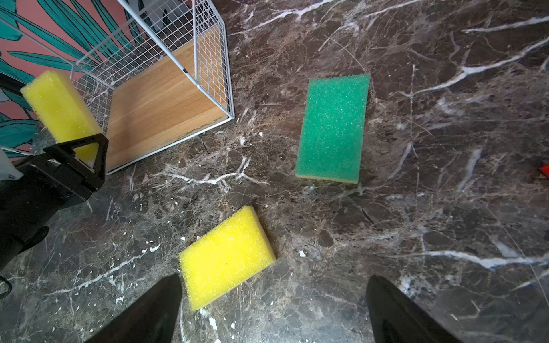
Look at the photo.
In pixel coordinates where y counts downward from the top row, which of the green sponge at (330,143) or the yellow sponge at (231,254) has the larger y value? the yellow sponge
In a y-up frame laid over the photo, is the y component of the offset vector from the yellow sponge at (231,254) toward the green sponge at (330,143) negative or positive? positive
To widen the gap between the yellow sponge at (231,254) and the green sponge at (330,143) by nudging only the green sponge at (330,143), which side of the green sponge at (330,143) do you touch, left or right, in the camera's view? left
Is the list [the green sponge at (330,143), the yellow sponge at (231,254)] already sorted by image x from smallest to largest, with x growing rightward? no
